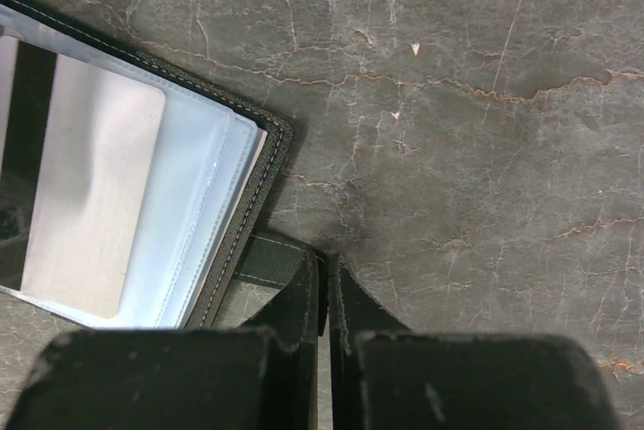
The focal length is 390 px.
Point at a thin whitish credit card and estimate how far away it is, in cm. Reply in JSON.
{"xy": [83, 115], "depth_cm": 12.7}
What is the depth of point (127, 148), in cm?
13.1
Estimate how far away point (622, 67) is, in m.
0.146
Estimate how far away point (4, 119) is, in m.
0.126
